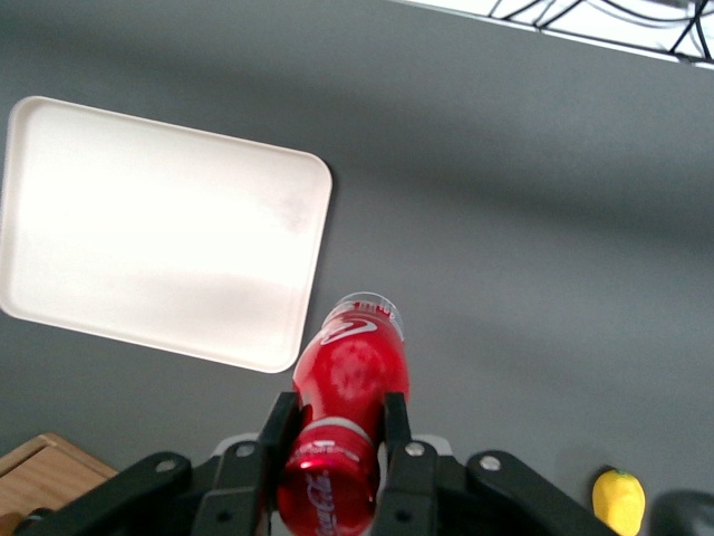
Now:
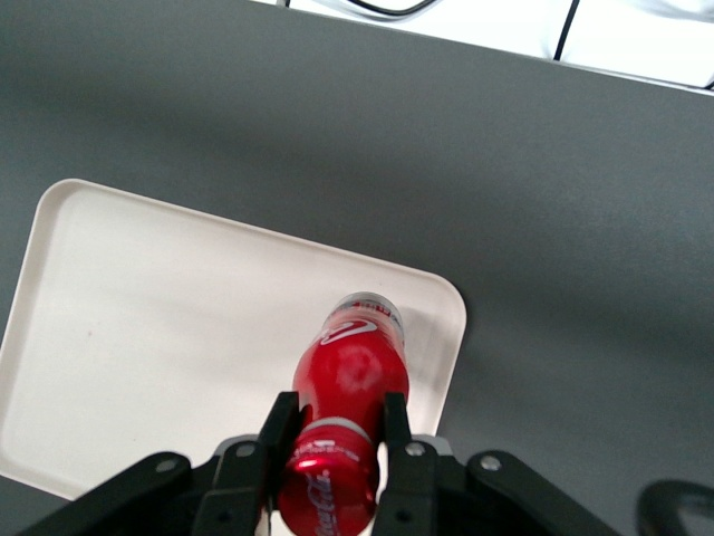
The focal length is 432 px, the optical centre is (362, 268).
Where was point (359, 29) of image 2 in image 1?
out of view
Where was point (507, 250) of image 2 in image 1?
[356, 137]
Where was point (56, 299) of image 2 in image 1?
[35, 191]
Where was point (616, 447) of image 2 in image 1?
[430, 263]
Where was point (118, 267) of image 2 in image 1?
[80, 164]
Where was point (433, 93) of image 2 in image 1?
[300, 24]
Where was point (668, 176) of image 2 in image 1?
[460, 81]
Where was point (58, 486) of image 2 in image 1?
[57, 323]
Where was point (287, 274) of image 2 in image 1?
[206, 161]
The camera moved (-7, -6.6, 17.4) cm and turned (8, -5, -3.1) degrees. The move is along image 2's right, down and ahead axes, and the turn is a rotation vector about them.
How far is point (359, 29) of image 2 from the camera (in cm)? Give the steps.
In image 1: out of view, so can't triangulate
Depth by eye ≈ 35.5 cm
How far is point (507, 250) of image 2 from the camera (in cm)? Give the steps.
In image 1: (356, 137)
Lens distortion: small
With the camera's turn undone = (356, 137) rotated by (-8, 5, 3.1) degrees = (399, 201)
Disparity in x = 399 - 507 = -108 px
Pixels from centre = 399 - 362 = 37 px
Depth = (focal length × move right - pixels from centre × move ahead) / disparity = (432 × (-7) - 37 × 17.4) / (-108) = (-3024 - 643.8) / (-108) = -3667.8 / (-108) = 34.0 cm
